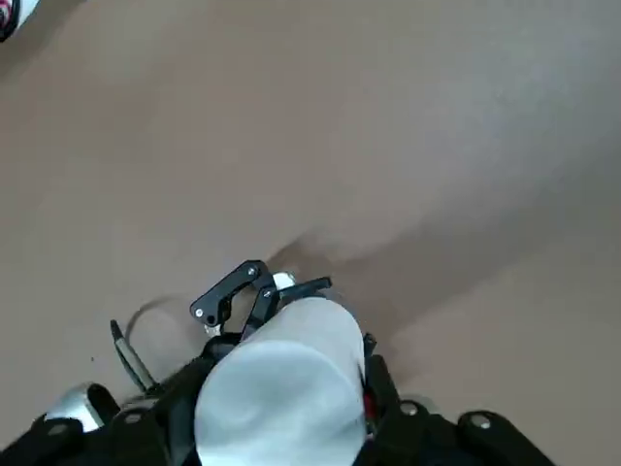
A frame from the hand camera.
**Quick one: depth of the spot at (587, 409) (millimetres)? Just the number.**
273

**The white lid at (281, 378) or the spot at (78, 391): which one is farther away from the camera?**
spot at (78, 391)

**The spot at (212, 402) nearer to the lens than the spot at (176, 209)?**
yes

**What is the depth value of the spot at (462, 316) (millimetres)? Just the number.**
285

